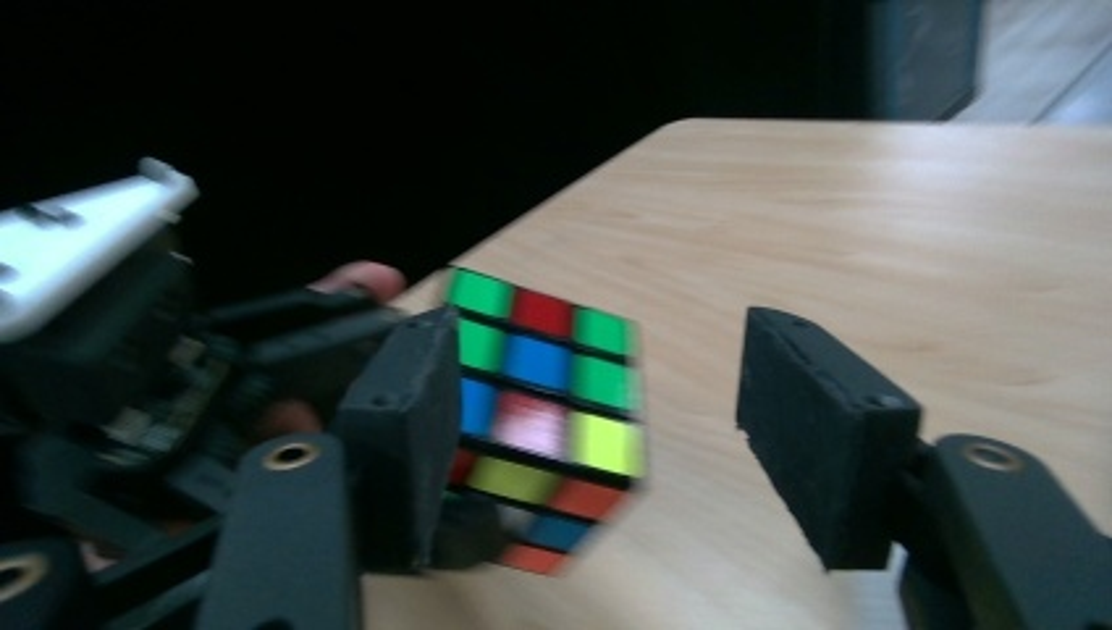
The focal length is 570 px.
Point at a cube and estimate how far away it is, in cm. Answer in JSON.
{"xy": [549, 455], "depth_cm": 13.0}
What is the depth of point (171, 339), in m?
0.159
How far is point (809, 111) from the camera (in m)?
1.300
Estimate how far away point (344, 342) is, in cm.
18.7
